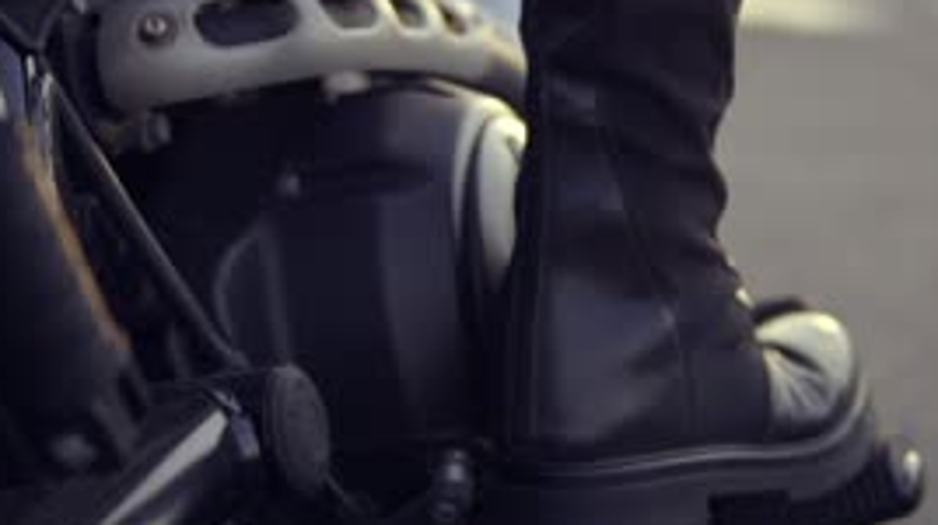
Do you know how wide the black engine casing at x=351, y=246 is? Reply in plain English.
That'd be about 0.6 ft.
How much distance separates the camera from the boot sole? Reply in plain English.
Roughly 5.0 ft from the viewpoint.
